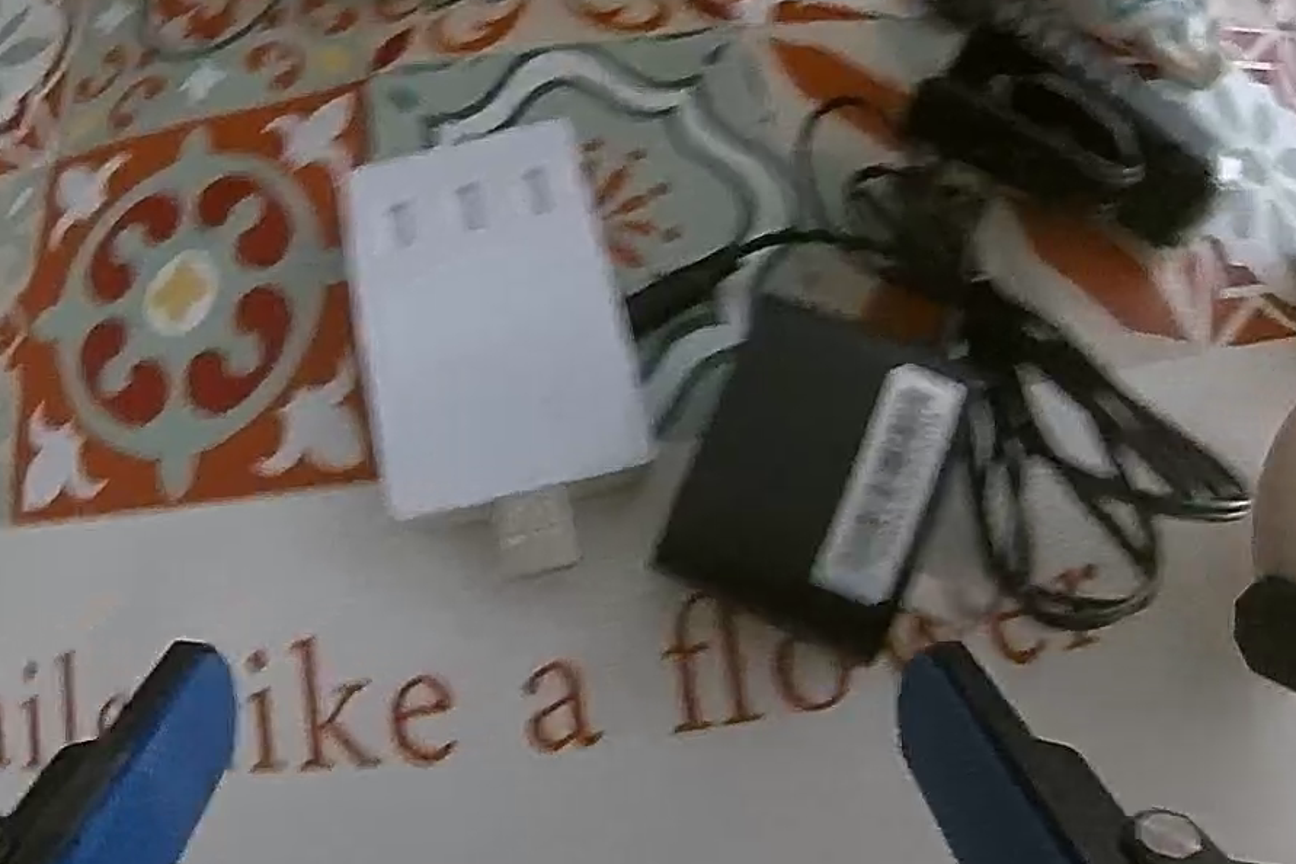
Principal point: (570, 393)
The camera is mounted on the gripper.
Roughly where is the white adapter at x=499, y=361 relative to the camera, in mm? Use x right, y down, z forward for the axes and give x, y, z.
(-12, -9, 164)
